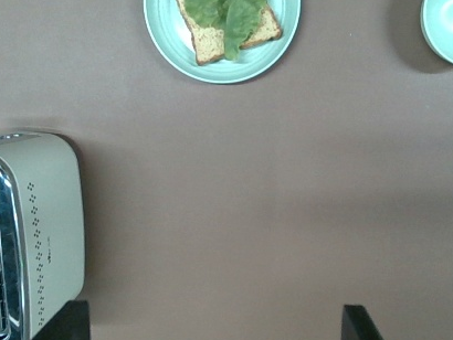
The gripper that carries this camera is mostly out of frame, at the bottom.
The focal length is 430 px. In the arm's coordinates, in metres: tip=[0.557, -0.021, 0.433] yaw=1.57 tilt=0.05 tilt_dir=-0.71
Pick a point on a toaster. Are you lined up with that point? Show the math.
Toaster: pixel (0, 194)
Where the gripper would land: (246, 171)
Offset right in the picture ≈ -0.244 m
Offset up in the picture ≈ 0.005 m, after correcting for the viewing angle (in raw pixels, the point is below the landing spot)
Picture right, in the arm's axes = (cos(yaw), sin(yaw)) = (cos(1.57), sin(1.57)) = (0.001, 1.000)
Picture up, in the arm's axes = (-sin(yaw), cos(yaw)) = (-1.000, 0.001)
Move = offset right · picture right + offset up · picture up = -0.244 · (0.001, 1.000) + 0.005 · (-1.000, 0.001) = (-0.005, -0.244) m
Goal = tip + move = (0.557, -0.021) + (-0.005, -0.244) = (0.552, -0.265) m
Distance to move = √((-0.005)² + (-0.244)²) = 0.244 m
Lined up (within 0.02 m)? 0.244 ≥ 0.02, so no
